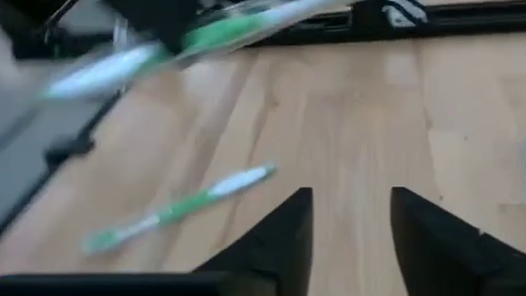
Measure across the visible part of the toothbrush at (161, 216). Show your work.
Physical size ~ 19.1 cm
Edges: (83, 250), (275, 168)
Size in pixels = sqrt((275 - 83)**2 + (250 - 168)**2) = 209 px
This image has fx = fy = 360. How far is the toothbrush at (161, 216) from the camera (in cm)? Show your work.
Depth = focal length * physical size / size in pixels = 360 * 19.1 / 209 = 32.9 cm
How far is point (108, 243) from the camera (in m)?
0.33
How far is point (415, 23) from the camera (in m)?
0.53
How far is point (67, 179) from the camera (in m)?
0.40
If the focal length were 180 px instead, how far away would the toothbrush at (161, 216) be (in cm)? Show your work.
Depth = focal length * physical size / size in pixels = 180 * 19.1 / 209 = 16.4 cm
